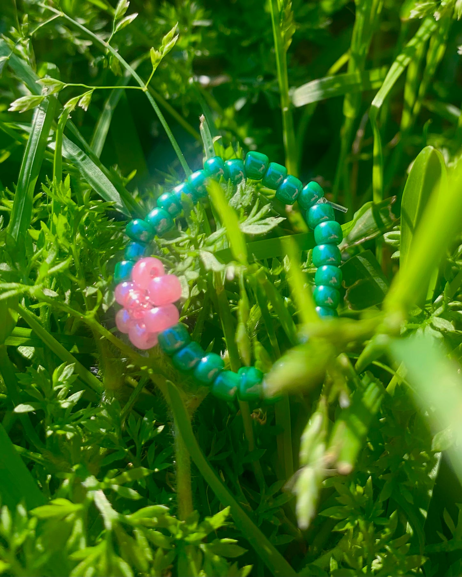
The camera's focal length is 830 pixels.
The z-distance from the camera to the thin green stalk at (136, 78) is 9.1 cm.
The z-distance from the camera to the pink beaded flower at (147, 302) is 8.2 cm.
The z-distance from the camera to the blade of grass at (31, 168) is 9.0 cm.
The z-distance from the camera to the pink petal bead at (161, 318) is 8.1 cm.
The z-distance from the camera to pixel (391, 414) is 8.1 cm.
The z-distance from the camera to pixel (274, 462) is 8.7 cm.
